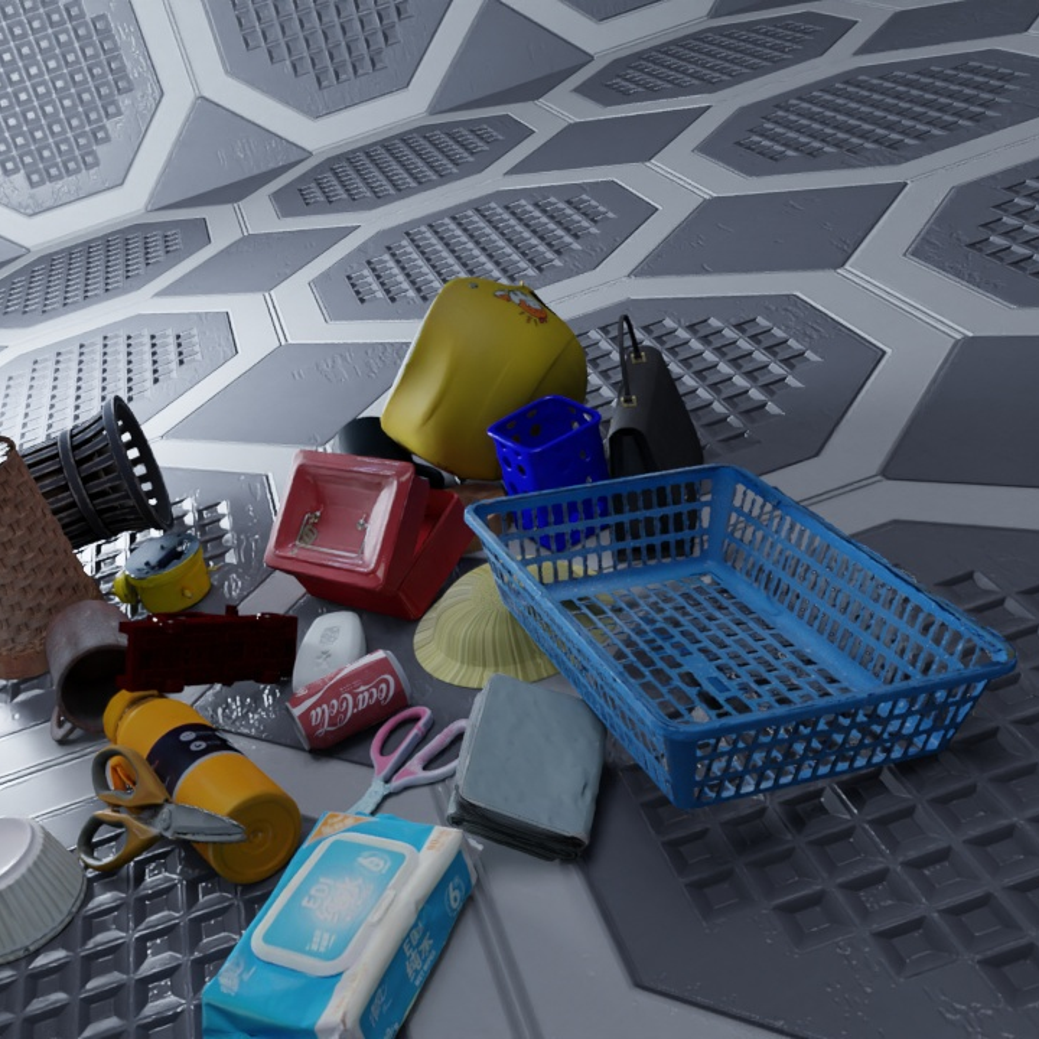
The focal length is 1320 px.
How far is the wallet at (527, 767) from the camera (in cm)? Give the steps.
Opposite edges: (550, 686), (513, 848)
Real size parallel to the image plane ≈ 11.8 cm
Size in the image = √((550 - 513)² + (848 - 686)²) = 166 px
Distance from the camera = focal length × real size / size in the image = 1320 × 11.8 / 166 = 93.8 cm
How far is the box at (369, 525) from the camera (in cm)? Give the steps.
Opposite edges: (286, 494), (465, 554)
Real size parallel to the image plane ≈ 18.0 cm
Size in the image = √((465 - 286)² + (554 - 494)²) = 189 px
Distance from the camera = focal length × real size / size in the image = 1320 × 18.0 / 189 = 125.7 cm
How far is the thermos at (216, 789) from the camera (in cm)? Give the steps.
Opposite edges: (103, 718), (301, 842)
Real size parallel to the image plane ≈ 18.5 cm
Size in the image = √((301 - 103)² + (842 - 718)²) = 234 px
Distance from the camera = focal length × real size / size in the image = 1320 × 18.5 / 234 = 104.4 cm
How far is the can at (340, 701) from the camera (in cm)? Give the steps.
Opposite edges: (296, 729), (406, 675)
Real size parallel to the image plane ≈ 10.0 cm
Size in the image = √((406 - 296)² + (729 - 675)²) = 123 px
Distance from the camera = focal length × real size / size in the image = 1320 × 10.0 / 123 = 107.3 cm
